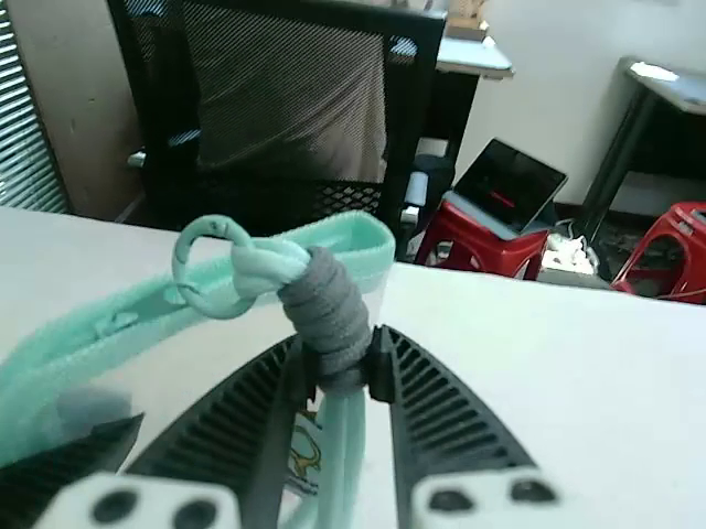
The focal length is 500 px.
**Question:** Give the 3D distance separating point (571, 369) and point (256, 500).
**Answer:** A string stretched from point (571, 369) to point (256, 500) would measure 0.423 metres.

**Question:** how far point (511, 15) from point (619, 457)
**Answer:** The vector from point (511, 15) to point (619, 457) has a length of 2.030 metres.

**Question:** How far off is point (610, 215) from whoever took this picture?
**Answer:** The z-distance from the camera to point (610, 215) is 2.383 metres.

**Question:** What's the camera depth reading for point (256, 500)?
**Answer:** From where the picture was taken, point (256, 500) is about 0.084 metres away.

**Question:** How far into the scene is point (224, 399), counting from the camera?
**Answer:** Along the camera's viewing axis, point (224, 399) is 0.102 metres out.

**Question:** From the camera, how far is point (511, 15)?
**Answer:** The camera's distance to point (511, 15) comes out to 2.007 metres.

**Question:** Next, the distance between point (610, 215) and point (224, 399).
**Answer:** The distance from point (610, 215) to point (224, 399) is 2.591 metres.

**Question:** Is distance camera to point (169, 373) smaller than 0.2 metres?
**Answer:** No

